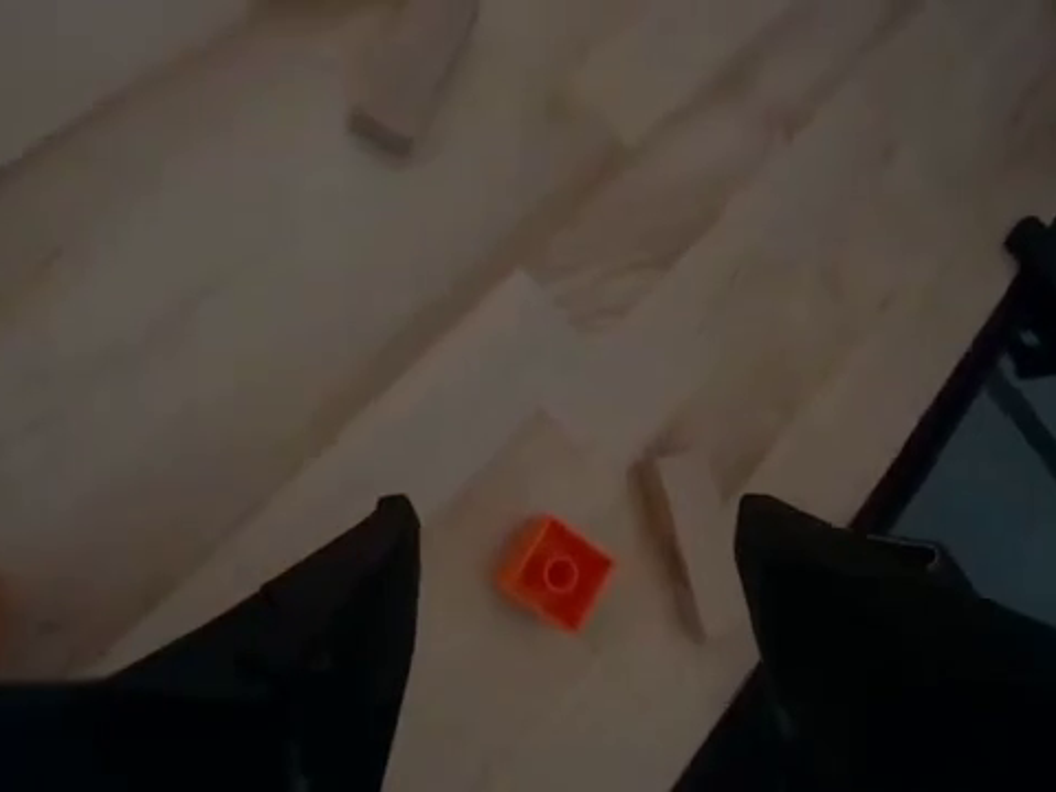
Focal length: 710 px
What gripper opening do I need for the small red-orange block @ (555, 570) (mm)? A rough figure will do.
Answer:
37 mm
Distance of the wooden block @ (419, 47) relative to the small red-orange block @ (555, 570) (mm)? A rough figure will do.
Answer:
208 mm
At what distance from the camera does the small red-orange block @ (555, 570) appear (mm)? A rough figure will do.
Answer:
267 mm
